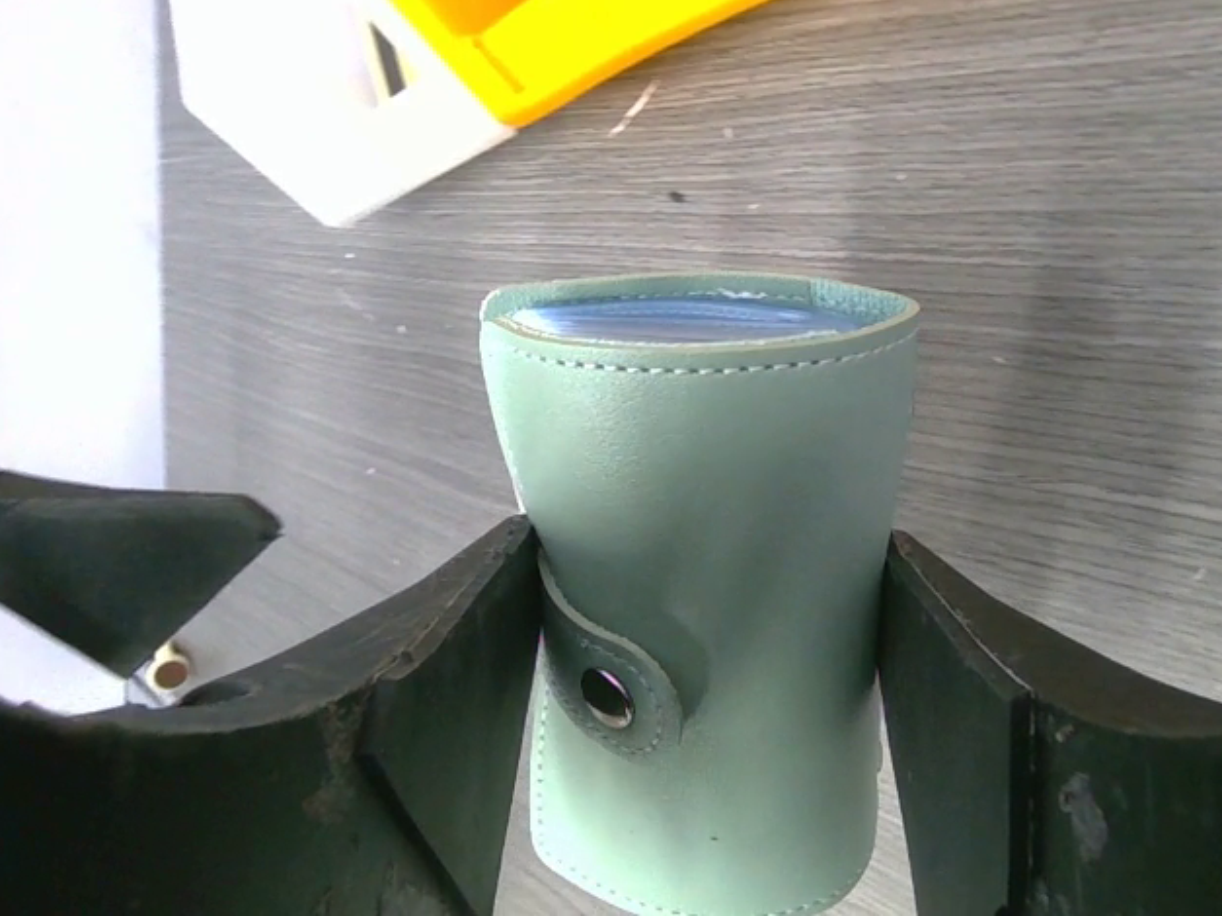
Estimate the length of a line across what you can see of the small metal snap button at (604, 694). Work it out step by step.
Actual size ≈ 1.0 cm
Endpoints: (589, 668), (625, 727)
Apparent size = √((625 − 589)² + (727 − 668)²) = 69 px
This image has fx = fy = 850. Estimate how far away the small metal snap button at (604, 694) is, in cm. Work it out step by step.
Depth = focal length × actual size / apparent size = 850 × 1.0 / 69 = 12.3 cm
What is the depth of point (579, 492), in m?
0.11
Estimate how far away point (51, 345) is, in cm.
56.9
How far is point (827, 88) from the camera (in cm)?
23.1
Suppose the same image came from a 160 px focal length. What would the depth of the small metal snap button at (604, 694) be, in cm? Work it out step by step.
Depth = focal length × actual size / apparent size = 160 × 1.0 / 69 = 2.3 cm
